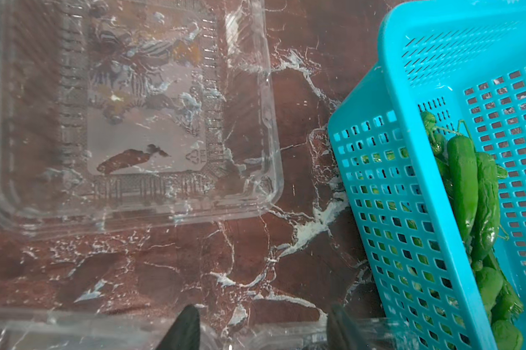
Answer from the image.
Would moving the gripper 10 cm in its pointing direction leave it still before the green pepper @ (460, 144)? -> yes
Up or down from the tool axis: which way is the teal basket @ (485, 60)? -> up
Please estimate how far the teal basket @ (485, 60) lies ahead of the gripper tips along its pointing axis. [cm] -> 25.0 cm
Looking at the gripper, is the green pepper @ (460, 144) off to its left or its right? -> right
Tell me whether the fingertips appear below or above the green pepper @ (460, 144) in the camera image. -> below
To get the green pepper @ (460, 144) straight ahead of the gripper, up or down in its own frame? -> down
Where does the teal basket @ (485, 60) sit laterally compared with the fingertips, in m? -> right: 0.240 m
